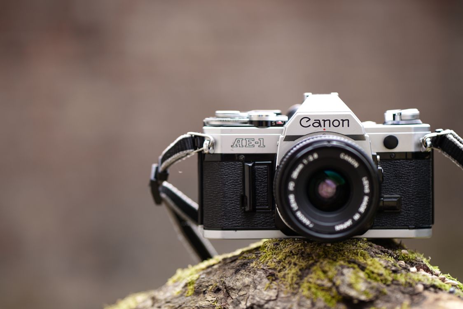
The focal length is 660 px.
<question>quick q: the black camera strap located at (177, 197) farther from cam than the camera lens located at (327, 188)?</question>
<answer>yes</answer>
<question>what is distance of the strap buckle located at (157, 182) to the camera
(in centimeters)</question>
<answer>approximately 47.2 cm</answer>
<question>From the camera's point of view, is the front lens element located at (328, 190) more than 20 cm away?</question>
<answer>yes</answer>
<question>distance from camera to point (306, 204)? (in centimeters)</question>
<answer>approximately 36.3 cm</answer>
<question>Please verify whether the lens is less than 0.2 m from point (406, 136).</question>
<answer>no</answer>
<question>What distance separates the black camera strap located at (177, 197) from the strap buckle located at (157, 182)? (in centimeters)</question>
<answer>approximately 1.9 cm</answer>
